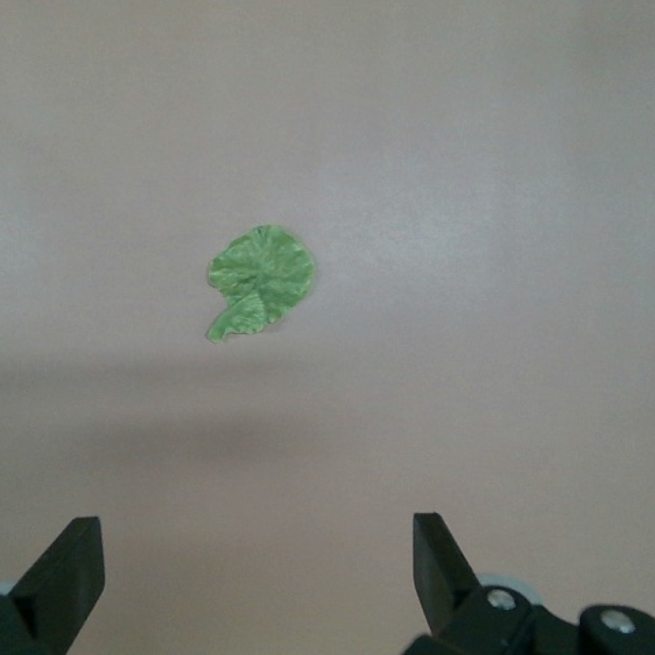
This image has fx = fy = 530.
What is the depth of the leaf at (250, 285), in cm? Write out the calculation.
True span ≈ 9.9 cm
Edge pixels: (222, 252), (279, 319)
Span in the image = sqrt((279 - 222)^2 + (319 - 252)^2) = 88 px
Distance = focal length * true span / span in the image = 530 * 9.9 / 88 = 59.6 cm
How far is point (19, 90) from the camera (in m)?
0.598
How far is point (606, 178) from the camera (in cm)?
58.0
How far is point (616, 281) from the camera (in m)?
0.588
